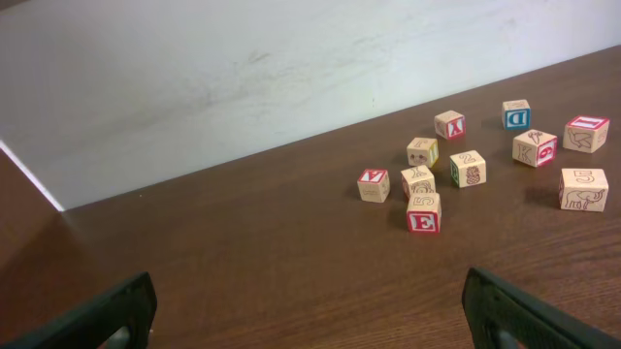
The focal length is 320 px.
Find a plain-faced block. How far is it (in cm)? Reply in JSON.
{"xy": [583, 187], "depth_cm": 28.2}
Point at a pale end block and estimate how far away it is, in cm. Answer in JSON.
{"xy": [374, 180], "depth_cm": 38.5}
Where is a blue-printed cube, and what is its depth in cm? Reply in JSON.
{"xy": [516, 108], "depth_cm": 43.6}
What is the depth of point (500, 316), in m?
0.077
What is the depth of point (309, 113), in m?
0.617
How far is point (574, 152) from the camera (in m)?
0.370
